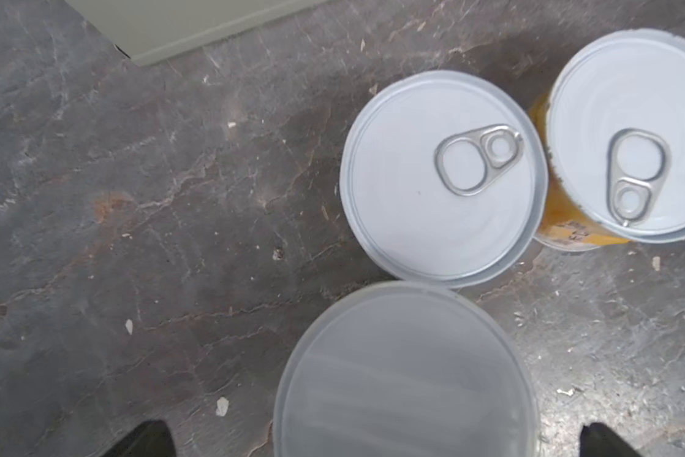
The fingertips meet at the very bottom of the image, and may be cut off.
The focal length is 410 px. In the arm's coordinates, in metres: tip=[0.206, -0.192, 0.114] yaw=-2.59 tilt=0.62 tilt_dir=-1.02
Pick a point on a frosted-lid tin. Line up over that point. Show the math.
Frosted-lid tin: pixel (403, 445)
Going straight down, the gripper lands at: (366, 419)
Error right in the picture ≈ 0.011 m
Error up in the picture ≈ -0.007 m
Picture right, in the arm's axes = (cos(yaw), sin(yaw)) = (cos(-2.59), sin(-2.59)) = (-0.852, -0.524)
Picture up, in the arm's axes = (-sin(yaw), cos(yaw)) = (0.524, -0.852)
Move = error right × picture right + error up × picture up = 0.011 × (-0.852, -0.524) + (-0.007) × (0.524, -0.852) = (-0.013, 0.000) m
Goal = tip + move = (0.206, -0.192) + (-0.013, 0.000) = (0.193, -0.192) m
Length of the move = √((-0.013)² + 0.000²) = 0.013 m
Lined up before moving (within 0.02 m)? 0.013 < 0.02, so yes
